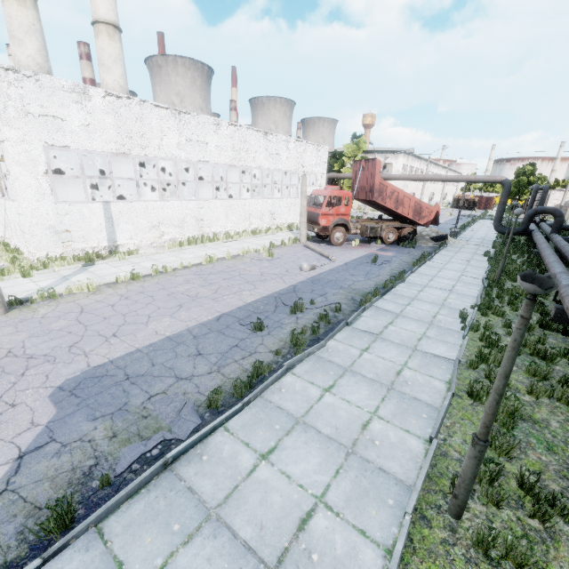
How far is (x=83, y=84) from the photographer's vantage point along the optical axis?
13148 mm

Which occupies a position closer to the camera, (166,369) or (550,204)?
(166,369)

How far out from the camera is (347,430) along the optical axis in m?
5.03

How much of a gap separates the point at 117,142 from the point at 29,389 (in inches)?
538

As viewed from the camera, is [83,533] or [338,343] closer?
[83,533]

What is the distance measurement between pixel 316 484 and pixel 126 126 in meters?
17.9

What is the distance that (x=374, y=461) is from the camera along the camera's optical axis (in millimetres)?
4480

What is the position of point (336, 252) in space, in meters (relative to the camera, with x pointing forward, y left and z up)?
(18.25, -3.34, 2.02)

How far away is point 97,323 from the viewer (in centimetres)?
830

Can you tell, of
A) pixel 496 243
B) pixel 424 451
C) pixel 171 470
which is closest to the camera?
pixel 171 470

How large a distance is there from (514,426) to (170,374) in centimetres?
679

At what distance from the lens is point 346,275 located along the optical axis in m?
13.8

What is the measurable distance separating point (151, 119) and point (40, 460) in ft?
55.7

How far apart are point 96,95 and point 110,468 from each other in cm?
1641

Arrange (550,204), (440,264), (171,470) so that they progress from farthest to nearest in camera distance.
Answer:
1. (550,204)
2. (440,264)
3. (171,470)

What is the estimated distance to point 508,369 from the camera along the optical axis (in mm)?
2988

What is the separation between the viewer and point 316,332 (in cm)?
809

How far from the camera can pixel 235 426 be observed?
16.5 ft

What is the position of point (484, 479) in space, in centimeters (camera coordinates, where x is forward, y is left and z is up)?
(411, -288, -282)

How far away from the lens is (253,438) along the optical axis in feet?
15.7

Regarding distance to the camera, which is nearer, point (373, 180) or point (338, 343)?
point (338, 343)

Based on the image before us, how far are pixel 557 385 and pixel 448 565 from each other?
17.9 feet

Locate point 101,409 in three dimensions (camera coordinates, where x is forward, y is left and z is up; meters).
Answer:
(5.25, 3.37, -2.31)
